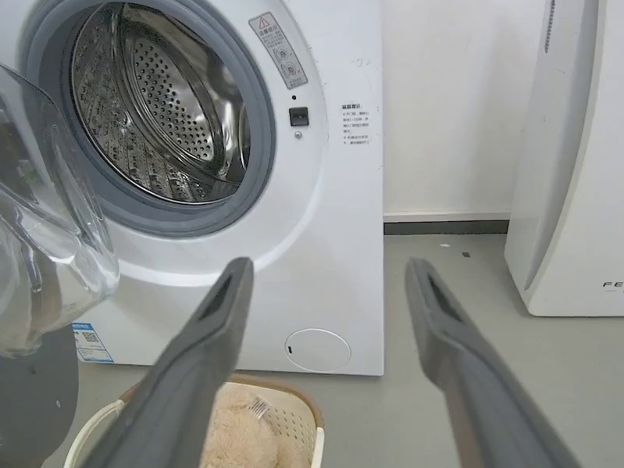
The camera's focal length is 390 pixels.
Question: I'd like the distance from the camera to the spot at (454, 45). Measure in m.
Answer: 0.816 metres.

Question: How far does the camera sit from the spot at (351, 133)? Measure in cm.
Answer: 44.4 centimetres.

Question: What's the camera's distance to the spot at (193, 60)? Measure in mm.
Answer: 808 millimetres.

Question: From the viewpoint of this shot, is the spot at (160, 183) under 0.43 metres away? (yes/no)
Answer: No.

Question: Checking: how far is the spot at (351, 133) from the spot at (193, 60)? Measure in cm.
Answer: 52.6 centimetres.

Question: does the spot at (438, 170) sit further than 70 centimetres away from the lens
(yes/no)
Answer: Yes.

